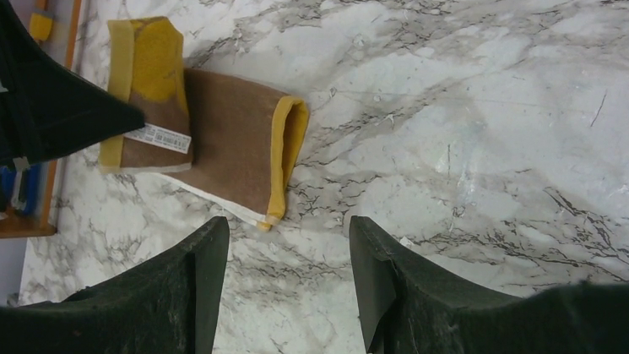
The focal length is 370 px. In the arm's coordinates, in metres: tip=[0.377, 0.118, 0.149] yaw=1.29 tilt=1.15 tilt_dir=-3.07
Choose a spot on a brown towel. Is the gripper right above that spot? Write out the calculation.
Brown towel: at (250, 120)
Spot straight below the gripper: (410, 226)
Error right in the picture ≈ -0.138 m
Error up in the picture ≈ 0.099 m
Picture right, in the arm's axes = (cos(yaw), sin(yaw)) = (cos(1.29), sin(1.29)) = (0.277, 0.961)
Picture up, in the arm's axes = (-sin(yaw), cos(yaw)) = (-0.961, 0.277)
Move = error right × picture right + error up × picture up = -0.138 × (0.277, 0.961) + 0.099 × (-0.961, 0.277) = (-0.133, -0.105) m
New position = tip + move = (0.377, 0.118) + (-0.133, -0.105) = (0.244, 0.013) m
Distance to move = √((-0.133)² + (-0.105)²) = 0.169 m
Lined up (within 0.02 m)? 0.169 ≥ 0.02, so no
